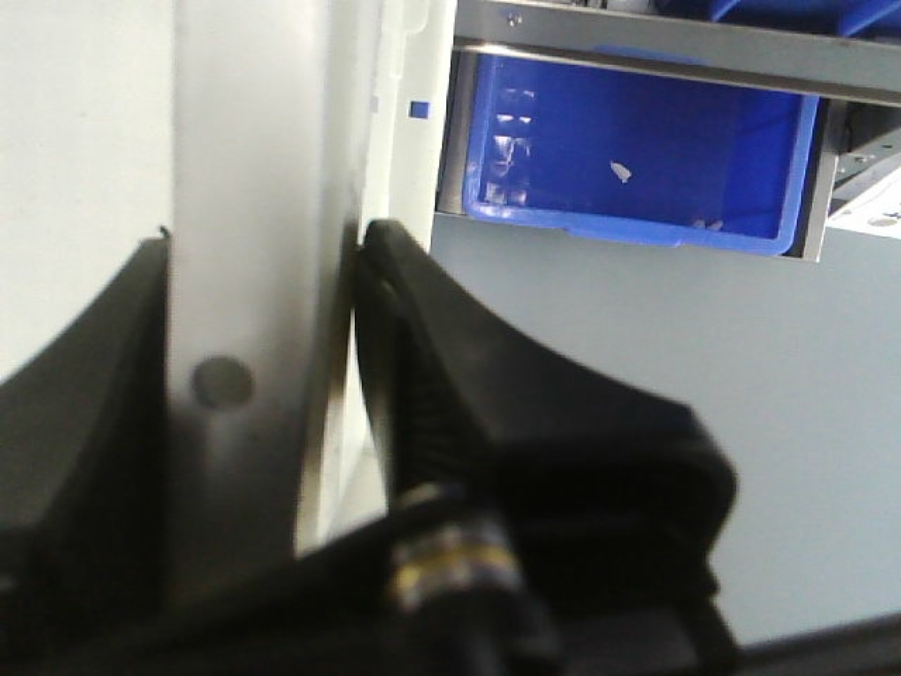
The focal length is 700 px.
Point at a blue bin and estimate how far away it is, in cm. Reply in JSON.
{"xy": [599, 154], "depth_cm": 99.8}
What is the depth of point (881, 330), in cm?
96.3
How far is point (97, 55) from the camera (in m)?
0.306
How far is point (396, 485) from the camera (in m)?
0.099
